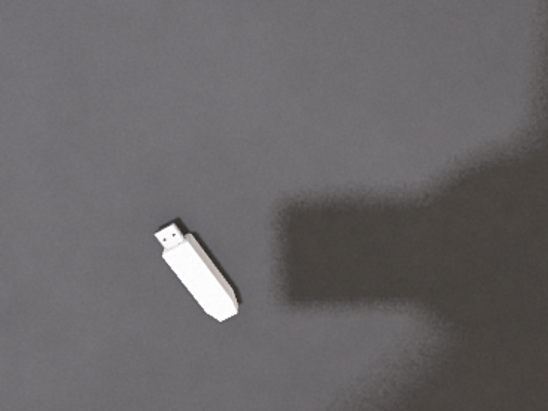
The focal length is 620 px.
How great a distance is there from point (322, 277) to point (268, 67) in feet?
0.249

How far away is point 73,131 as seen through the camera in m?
0.192

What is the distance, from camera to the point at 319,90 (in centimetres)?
18.5

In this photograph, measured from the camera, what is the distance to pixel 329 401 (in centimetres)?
24.1

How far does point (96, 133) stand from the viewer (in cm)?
19.2

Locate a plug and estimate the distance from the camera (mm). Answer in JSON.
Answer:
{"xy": [197, 271], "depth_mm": 206}

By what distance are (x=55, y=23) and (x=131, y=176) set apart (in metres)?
0.050

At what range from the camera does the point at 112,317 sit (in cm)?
22.4

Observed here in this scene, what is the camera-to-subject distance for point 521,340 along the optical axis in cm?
22.7

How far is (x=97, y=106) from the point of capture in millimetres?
188

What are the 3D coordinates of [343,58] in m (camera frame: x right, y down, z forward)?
(0.020, -0.043, 0.181)

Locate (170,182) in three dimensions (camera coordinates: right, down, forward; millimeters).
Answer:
(-33, -7, 199)

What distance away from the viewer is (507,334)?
0.225 m
